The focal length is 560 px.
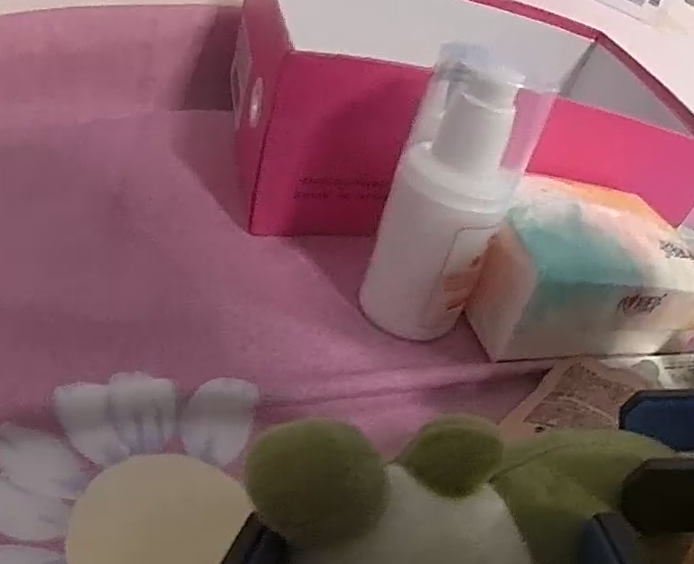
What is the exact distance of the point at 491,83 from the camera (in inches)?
6.74

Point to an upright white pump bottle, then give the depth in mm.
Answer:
(436, 213), 191 mm

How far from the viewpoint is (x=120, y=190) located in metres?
0.266

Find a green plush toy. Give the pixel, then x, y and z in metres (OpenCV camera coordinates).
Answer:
[416, 539], at (0.012, 0.049, 0.097)

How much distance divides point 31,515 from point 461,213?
6.71 inches

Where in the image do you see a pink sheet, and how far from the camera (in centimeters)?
(0, 249), 21.8 centimeters

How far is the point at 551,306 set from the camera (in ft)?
0.663

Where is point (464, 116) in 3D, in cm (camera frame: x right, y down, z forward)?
(3.7, -5.7, 17.8)

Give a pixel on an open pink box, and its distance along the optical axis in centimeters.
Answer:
(361,115), 22.5 centimeters

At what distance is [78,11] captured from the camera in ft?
1.063

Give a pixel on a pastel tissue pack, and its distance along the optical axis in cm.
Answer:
(596, 277), 20.1 cm

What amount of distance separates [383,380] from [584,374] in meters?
0.085

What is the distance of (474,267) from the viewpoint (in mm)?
208

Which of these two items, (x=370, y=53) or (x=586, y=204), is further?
(x=370, y=53)

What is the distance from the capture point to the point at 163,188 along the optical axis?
0.272 meters

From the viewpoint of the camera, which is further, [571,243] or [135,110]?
[135,110]

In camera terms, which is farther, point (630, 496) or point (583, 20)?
point (583, 20)

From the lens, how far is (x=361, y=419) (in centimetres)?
18.9

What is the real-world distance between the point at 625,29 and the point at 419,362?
0.407 m

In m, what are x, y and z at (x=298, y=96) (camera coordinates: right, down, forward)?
(-0.021, -0.074, 0.212)

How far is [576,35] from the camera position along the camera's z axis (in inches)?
15.47

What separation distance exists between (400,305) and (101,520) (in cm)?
13.4
